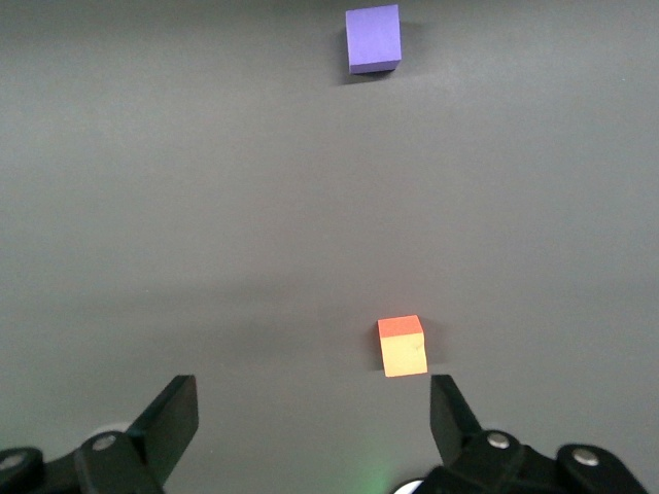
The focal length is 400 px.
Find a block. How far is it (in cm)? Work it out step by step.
Pixel: (374, 26)
Edge pixels: (347, 41), (399, 37)
Size in the image = sqrt((399 - 347)**2 + (41 - 37)**2) = 52 px
Real size ~ 6.1 cm
Depth = focal length * real size / size in the image = 400 * 6.1 / 52 = 46.9 cm
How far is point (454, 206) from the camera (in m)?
0.563
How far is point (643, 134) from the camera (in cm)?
52.9
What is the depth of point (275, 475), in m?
0.685
